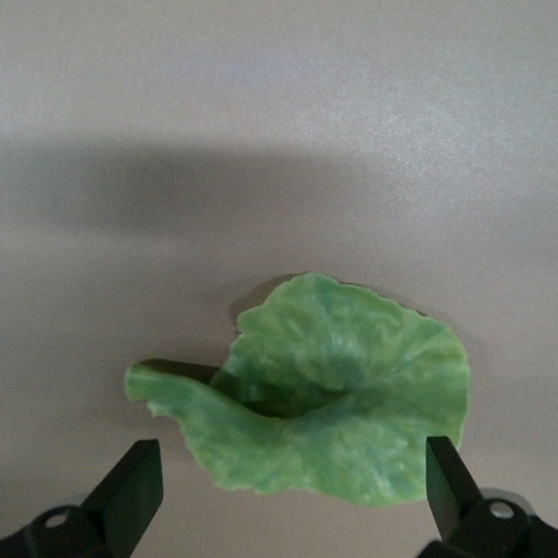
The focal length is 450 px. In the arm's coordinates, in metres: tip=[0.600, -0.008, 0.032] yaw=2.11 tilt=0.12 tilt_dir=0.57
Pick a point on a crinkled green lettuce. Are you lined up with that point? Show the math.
Crinkled green lettuce: at (330, 391)
Spot straight below the gripper: (298, 400)
Gap right in the picture ≈ 0.013 m
Gap up in the picture ≈ 0.005 m
Picture right, in the arm's axes = (cos(yaw), sin(yaw)) = (cos(2.11), sin(2.11)) = (-0.513, 0.858)
Picture up, in the arm's axes = (-sin(yaw), cos(yaw)) = (-0.858, -0.513)
Move = gap right × picture right + gap up × picture up = 0.013 × (-0.513, 0.858) + 0.005 × (-0.858, -0.513) = (-0.011, 0.009) m
Target = tip + move = (0.600, -0.008) + (-0.011, 0.009) = (0.589, 0.001) m
Distance to move = √((-0.011)² + 0.009²) = 0.014 m
Lined up (within 0.02 m)? 0.014 < 0.02, so yes
